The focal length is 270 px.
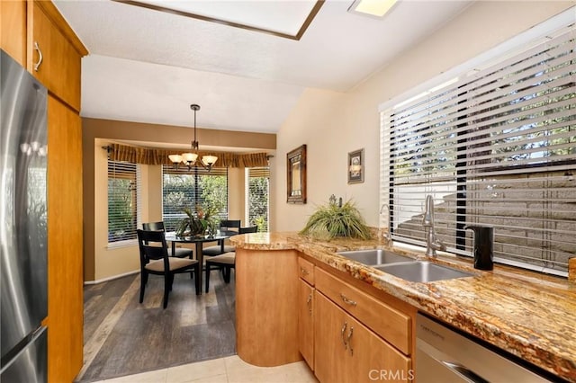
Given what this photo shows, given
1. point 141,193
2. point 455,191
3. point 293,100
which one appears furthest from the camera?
point 141,193

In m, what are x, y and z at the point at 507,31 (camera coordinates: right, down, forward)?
(1.09, -0.80, 1.35)

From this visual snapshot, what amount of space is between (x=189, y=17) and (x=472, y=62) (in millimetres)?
1640

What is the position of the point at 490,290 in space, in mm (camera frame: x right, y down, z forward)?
(762, 375, 1021)

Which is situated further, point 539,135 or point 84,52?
point 84,52

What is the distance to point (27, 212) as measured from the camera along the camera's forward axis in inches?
44.3

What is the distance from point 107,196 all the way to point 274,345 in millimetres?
3768

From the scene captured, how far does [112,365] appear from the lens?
2.09m

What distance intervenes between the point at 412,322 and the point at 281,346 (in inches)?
54.1

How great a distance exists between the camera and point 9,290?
1.02m

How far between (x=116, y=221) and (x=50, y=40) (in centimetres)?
356

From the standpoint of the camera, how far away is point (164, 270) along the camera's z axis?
3268mm

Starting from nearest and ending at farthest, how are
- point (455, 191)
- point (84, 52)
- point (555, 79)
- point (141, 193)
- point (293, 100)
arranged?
point (555, 79) < point (455, 191) < point (84, 52) < point (293, 100) < point (141, 193)

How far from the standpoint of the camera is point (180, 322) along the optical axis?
111 inches

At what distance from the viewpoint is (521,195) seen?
1303mm

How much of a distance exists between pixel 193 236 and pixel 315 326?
246 cm

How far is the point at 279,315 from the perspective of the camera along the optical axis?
2086 mm

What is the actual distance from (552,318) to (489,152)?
3.08ft

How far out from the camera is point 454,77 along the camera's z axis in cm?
162

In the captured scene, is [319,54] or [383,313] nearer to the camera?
[383,313]

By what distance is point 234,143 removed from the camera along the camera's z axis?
15.5 ft

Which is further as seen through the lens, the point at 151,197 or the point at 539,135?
the point at 151,197

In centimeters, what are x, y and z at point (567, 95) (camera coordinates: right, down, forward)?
(116, -40, 113)
